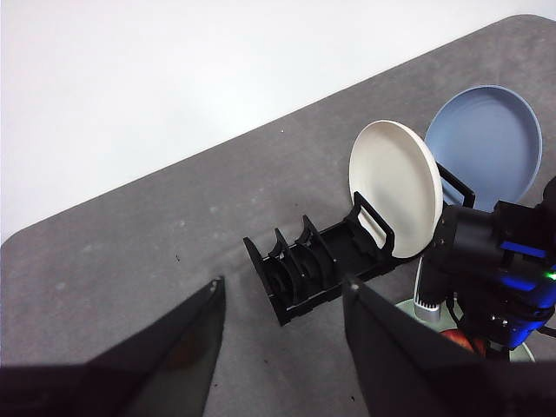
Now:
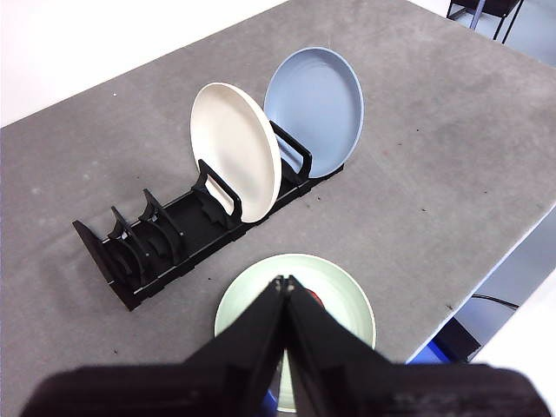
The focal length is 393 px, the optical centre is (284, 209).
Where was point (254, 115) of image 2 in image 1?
[417, 149]
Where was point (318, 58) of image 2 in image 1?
[489, 96]
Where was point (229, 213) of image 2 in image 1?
[380, 246]
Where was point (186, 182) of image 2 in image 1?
[339, 212]
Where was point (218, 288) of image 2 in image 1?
hidden
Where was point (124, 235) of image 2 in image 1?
[281, 255]
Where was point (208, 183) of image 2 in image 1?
[360, 215]
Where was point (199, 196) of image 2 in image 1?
[351, 227]
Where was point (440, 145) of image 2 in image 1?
out of view
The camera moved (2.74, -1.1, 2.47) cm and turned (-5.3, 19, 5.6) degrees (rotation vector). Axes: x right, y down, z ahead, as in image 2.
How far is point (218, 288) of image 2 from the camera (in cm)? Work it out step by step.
Same point in image 1: hidden, so can't triangulate
Depth by eye: about 55.3 cm
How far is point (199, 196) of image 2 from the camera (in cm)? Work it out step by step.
Same point in image 1: (351, 227)
Lens distortion: small
Corrected for the turn = (351, 227) rotated by (5.3, -19, -5.6) degrees = (219, 190)
Shift in x = 219 - 199 = 20 px
Pixels from centre = 219 - 284 = -65 px
Depth = (focal length * move right - pixels from centre * move ahead) / shift = (393 * 2.74 - (-65) * 2.47) / 20 = (1076.82 - (-160.55)) / 20 = 1237.37 / 20 = 61.9 cm
